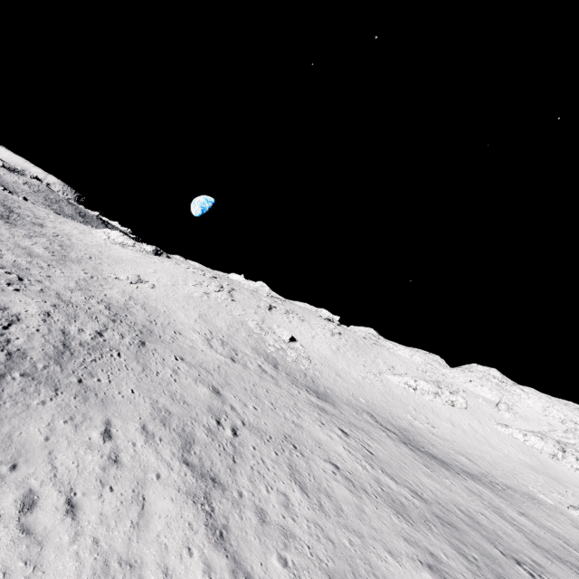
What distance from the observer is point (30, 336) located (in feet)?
48.2

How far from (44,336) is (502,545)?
26786mm

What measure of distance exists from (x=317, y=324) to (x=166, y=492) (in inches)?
1709

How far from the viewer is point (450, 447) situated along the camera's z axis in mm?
32125

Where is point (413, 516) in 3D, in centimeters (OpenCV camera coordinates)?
(637, 1161, 1483)

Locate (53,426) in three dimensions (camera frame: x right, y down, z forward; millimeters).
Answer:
(-8446, 4912, 10375)

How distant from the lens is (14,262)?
82.2 ft

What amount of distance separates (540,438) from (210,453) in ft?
156

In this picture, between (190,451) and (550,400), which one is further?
(550,400)

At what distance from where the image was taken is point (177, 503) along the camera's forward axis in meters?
9.81

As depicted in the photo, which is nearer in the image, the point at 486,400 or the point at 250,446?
the point at 250,446

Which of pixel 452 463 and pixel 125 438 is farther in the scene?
pixel 452 463

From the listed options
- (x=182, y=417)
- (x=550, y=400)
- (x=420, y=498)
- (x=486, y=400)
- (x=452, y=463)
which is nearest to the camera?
(x=182, y=417)

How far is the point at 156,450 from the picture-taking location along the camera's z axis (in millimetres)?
11633

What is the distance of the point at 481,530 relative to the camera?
53.2 feet

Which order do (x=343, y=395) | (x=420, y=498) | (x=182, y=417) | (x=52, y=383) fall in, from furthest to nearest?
(x=343, y=395) → (x=420, y=498) → (x=182, y=417) → (x=52, y=383)

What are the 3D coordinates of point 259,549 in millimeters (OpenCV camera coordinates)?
(-1002, 8598, 9570)

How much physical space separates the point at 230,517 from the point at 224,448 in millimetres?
3615

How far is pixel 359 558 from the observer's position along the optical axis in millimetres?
10859

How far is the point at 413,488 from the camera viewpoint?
17703mm

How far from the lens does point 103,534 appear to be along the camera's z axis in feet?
25.9

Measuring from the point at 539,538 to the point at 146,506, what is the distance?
24.8 metres

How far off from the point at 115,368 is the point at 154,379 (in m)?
2.09
